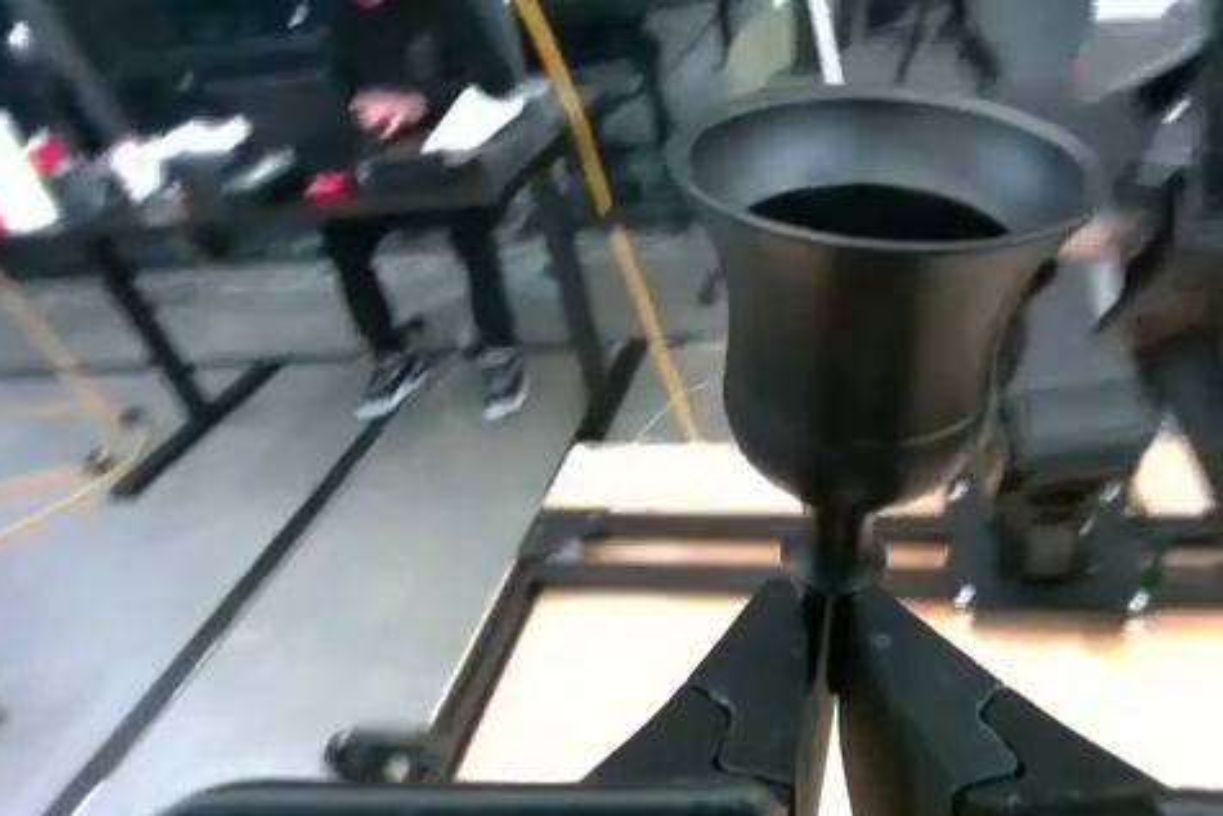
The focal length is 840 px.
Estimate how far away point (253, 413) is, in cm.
284.2
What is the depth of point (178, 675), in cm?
190.1
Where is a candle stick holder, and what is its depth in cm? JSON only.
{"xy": [884, 305], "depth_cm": 7.5}
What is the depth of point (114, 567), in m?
2.268
